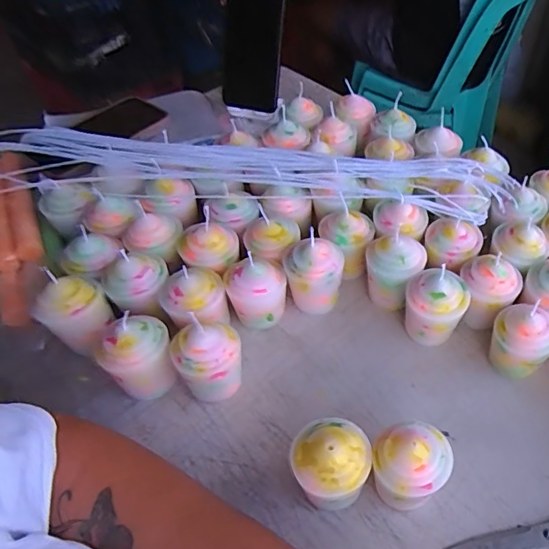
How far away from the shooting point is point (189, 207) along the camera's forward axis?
52.4 centimetres

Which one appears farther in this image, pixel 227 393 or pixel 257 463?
pixel 227 393

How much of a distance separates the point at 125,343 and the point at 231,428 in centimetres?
11.2

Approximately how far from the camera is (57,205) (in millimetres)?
554

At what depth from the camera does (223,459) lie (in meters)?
0.39

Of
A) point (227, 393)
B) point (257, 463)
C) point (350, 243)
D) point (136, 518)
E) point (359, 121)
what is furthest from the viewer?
point (359, 121)

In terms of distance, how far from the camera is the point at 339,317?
472 millimetres

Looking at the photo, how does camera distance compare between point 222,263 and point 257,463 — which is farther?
point 222,263

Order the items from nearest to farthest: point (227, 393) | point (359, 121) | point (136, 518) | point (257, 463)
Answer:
point (136, 518) < point (257, 463) < point (227, 393) < point (359, 121)

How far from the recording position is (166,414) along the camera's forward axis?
1.389 feet

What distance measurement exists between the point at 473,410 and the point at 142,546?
28.7 centimetres

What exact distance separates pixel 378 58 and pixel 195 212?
1.02 meters

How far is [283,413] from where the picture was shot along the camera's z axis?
407mm

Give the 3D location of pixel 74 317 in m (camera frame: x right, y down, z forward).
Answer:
(-0.168, 0.041, 0.436)

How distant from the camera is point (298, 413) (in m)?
0.40

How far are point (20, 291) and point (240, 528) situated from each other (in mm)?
344

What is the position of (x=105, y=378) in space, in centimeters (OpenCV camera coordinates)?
(-15.0, 10.0, 45.0)

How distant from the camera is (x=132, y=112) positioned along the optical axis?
65.9 centimetres

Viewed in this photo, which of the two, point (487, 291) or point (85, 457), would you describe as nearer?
point (85, 457)

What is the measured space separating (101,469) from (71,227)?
303mm

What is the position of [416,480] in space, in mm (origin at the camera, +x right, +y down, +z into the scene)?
(98, 143, 291)

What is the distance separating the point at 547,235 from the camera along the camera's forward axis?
0.44m

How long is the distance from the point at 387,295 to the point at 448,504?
0.20 meters
